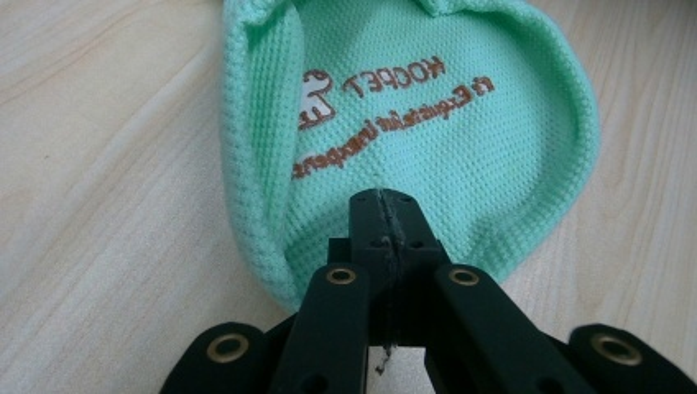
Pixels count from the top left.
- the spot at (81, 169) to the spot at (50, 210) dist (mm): 14
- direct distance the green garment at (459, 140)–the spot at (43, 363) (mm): 128
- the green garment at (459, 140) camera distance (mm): 113
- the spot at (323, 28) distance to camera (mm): 119
